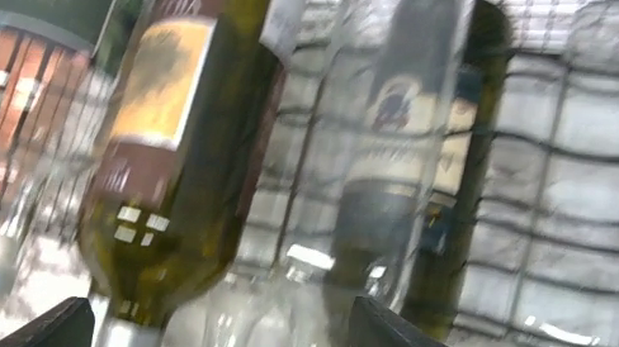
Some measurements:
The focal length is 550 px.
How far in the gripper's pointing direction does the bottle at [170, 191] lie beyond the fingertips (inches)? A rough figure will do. 3
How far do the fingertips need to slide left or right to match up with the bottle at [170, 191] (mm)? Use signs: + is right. -25
